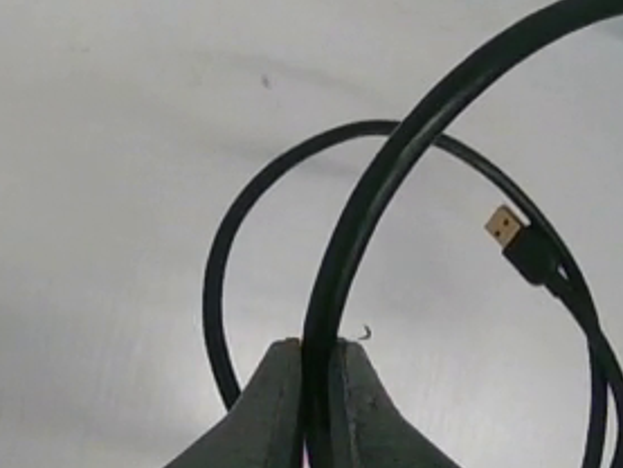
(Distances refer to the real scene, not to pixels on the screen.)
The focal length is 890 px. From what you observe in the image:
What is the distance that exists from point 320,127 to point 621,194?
15.7 centimetres

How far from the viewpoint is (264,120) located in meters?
0.411

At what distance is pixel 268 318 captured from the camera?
0.399 meters

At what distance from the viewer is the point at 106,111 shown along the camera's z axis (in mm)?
398

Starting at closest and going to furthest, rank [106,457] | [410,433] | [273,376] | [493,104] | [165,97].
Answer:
1. [410,433]
2. [273,376]
3. [106,457]
4. [165,97]
5. [493,104]

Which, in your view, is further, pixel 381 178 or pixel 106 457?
pixel 106 457

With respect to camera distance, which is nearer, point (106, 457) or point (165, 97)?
point (106, 457)

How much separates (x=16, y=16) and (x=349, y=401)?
33.8 centimetres

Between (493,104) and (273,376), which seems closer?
(273,376)

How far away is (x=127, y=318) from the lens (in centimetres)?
38.8

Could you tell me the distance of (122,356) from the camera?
0.385m

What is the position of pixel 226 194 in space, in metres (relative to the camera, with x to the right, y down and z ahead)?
(-0.039, -0.018, 0.403)

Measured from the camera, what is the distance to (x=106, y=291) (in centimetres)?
38.8

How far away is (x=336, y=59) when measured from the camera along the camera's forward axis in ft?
1.384

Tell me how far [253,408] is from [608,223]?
0.364 m

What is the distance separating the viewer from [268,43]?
0.417 metres

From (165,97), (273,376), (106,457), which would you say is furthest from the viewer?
(165,97)

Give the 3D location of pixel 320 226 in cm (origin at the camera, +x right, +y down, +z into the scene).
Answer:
(0.4, -0.3, 40.9)

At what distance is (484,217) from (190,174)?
14.1cm

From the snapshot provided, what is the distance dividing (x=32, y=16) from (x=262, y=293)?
0.161 metres

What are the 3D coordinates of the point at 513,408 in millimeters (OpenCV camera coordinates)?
(96, 83, 415)

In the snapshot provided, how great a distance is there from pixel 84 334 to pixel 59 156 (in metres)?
0.079

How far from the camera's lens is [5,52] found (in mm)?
394
